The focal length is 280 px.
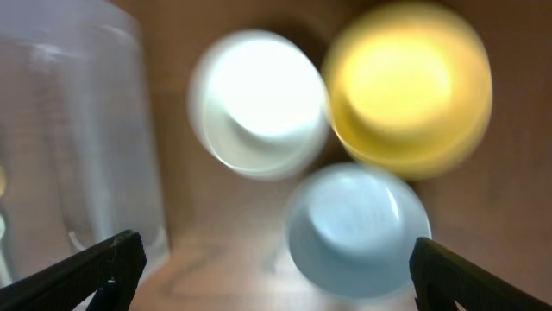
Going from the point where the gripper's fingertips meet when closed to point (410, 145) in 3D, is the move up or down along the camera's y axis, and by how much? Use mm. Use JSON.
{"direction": "up", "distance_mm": 43}

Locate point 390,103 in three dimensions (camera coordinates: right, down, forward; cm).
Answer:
(10.4, -4.5, 24.7)

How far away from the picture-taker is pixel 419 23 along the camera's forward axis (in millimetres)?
232

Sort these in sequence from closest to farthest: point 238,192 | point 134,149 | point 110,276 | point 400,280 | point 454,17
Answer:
1. point 110,276
2. point 454,17
3. point 400,280
4. point 238,192
5. point 134,149

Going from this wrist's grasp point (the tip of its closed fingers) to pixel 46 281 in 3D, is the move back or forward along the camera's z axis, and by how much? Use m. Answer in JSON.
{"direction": "back", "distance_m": 0.030}

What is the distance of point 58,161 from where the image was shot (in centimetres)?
35.4

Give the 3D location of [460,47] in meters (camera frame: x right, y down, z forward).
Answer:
(0.154, -0.088, 0.228)

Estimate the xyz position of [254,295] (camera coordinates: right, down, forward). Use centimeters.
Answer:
(-2.1, 15.9, 31.5)

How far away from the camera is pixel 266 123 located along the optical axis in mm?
278

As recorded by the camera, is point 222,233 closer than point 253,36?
No

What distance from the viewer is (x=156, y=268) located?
34.3 centimetres

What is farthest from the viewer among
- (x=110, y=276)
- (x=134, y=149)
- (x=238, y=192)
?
(x=134, y=149)

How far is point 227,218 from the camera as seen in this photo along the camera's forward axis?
0.308 m

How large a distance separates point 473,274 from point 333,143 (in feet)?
0.672

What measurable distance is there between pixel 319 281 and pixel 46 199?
0.369 m

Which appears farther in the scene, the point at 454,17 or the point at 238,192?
the point at 238,192

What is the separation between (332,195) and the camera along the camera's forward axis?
0.275 meters

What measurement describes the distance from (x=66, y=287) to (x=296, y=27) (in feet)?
0.829

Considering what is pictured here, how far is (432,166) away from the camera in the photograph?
247 millimetres

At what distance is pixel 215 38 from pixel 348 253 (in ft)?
0.828

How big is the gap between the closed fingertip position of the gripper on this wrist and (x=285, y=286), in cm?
23.6

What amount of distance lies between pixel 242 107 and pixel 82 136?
21.1cm

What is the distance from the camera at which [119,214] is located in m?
0.344

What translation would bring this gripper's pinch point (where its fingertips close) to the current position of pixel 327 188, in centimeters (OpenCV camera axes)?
(5.3, -0.1, 18.0)

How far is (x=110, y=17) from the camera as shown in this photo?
0.303 meters

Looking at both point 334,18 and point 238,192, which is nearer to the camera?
point 334,18

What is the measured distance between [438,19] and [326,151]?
5.67 inches
